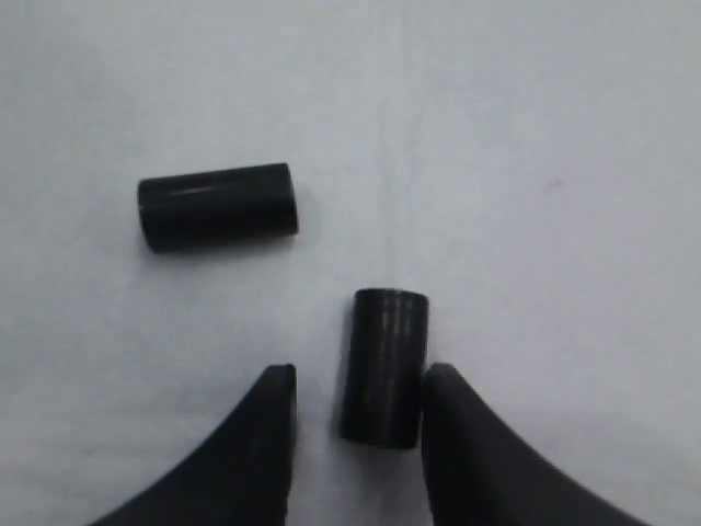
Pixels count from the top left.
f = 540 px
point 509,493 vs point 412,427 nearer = point 509,493
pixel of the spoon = spoon not found
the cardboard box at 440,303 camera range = not in the image
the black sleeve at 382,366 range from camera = 11.9 centimetres
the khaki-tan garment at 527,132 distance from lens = not in this picture
